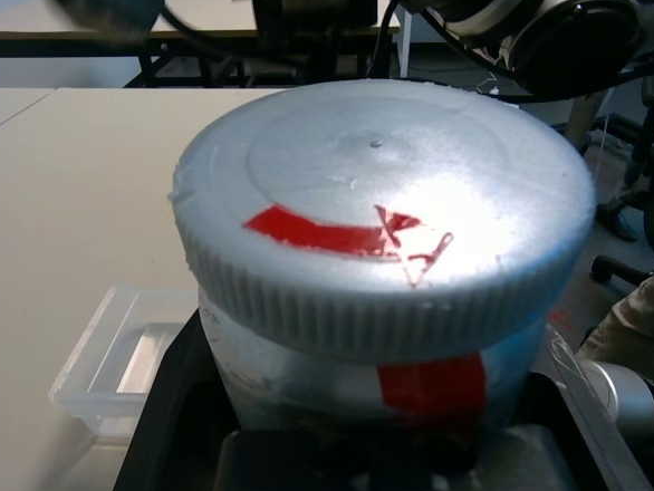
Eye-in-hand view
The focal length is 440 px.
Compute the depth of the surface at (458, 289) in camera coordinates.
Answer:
About 0.052 m from the camera.
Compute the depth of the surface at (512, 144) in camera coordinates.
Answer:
About 0.072 m from the camera.
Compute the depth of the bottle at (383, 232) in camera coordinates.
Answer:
About 0.058 m from the camera.
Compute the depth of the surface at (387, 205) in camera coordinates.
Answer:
About 0.061 m from the camera.
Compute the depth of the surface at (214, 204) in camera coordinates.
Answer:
About 0.063 m from the camera.
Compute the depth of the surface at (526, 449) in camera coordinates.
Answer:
About 0.062 m from the camera.
